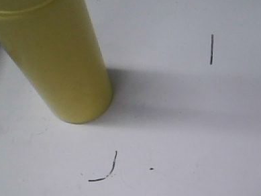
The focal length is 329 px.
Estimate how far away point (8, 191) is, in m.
0.289
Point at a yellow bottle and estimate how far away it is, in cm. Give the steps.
Position in the image: (51, 54)
Opposite edges: (15, 63), (87, 9)
Apparent size = √((87 - 15)² + (63 - 9)²) = 90 px
Physical size ≈ 6.3 cm
Depth = focal length × physical size / apparent size = 329 × 6.3 / 90 = 23.0 cm
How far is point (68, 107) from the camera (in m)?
0.286
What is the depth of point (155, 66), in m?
0.342
